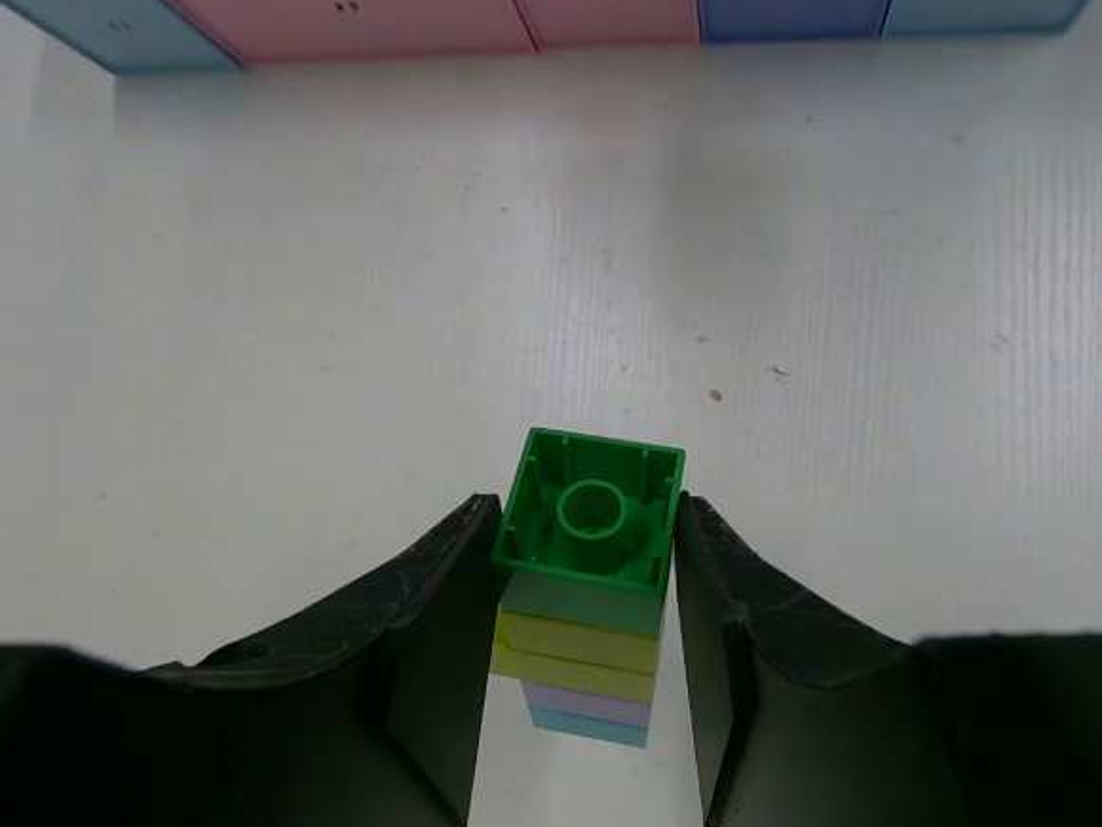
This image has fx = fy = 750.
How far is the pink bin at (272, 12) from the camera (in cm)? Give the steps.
Real span: about 14.7 cm
Edges: (185, 14), (517, 14)
Span in the image = 517 - 185 = 332 px
Distance from the camera = focal length * real span / span in the image = 750 * 14.7 / 332 = 33.2 cm
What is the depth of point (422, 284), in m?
0.336
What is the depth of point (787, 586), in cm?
9.6
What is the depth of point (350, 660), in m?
0.070
